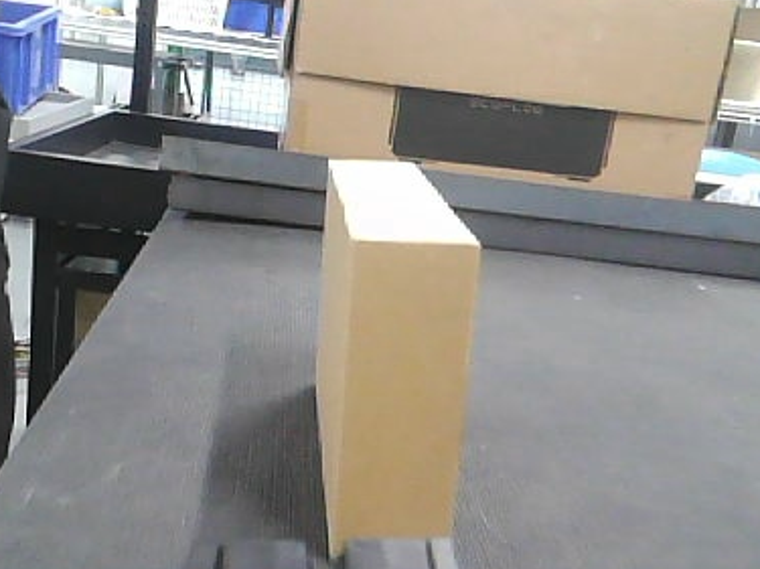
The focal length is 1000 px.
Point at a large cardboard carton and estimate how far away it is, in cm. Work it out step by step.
Location: (523, 75)
Edge pixels: (284, 43), (716, 100)
Apparent size = √((716 - 284)² + (100 - 43)²) = 436 px
True size ≈ 45.0 cm
Depth = focal length · true size / apparent size = 1000 · 45.0 / 436 = 103.2 cm
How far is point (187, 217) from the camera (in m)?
1.057
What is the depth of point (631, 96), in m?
1.031
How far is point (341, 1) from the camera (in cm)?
97.2
